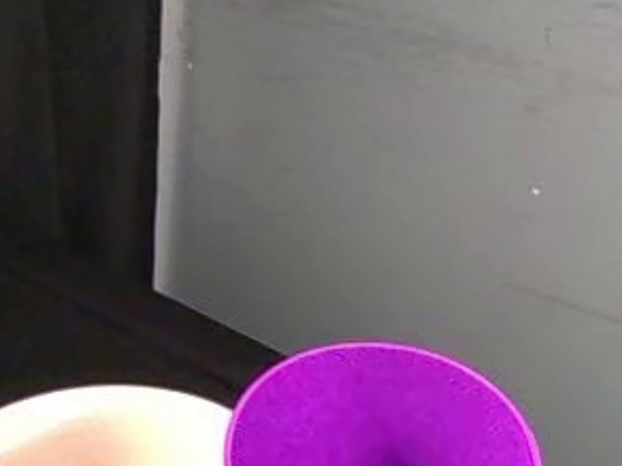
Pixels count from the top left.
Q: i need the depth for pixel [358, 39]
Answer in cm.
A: around 78.7 centimetres
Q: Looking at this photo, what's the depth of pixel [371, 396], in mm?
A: around 156 millimetres
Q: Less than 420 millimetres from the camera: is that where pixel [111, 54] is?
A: no
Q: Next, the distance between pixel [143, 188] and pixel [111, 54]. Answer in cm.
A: around 17.1 centimetres
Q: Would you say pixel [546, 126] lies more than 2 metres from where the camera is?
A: no
